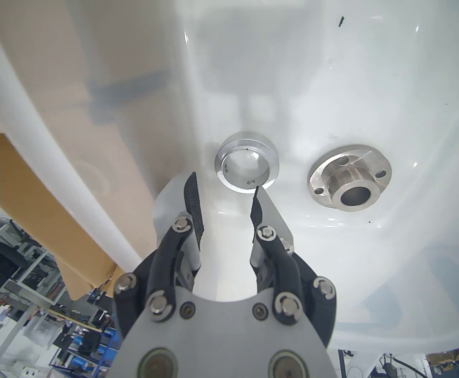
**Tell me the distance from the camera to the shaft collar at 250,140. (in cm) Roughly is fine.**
12 cm.

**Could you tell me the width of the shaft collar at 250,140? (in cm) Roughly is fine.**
5 cm.

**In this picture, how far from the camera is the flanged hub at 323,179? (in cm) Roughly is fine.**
13 cm.

